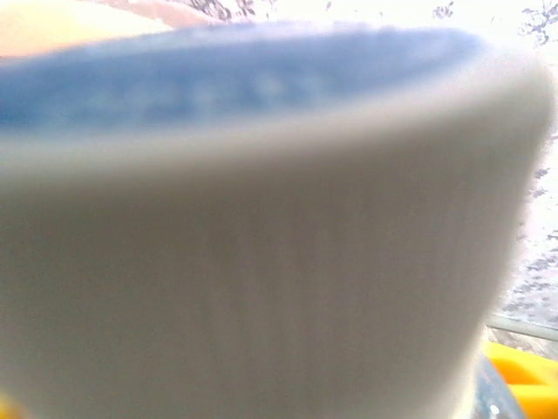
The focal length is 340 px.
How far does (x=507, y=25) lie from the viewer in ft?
0.63

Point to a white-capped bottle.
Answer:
(261,262)

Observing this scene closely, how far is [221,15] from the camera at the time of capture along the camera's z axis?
19.7cm

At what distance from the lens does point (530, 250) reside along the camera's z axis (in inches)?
15.90

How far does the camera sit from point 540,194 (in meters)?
0.32

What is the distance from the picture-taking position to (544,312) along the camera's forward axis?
575 mm

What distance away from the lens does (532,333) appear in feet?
1.98

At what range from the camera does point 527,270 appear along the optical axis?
0.45 metres
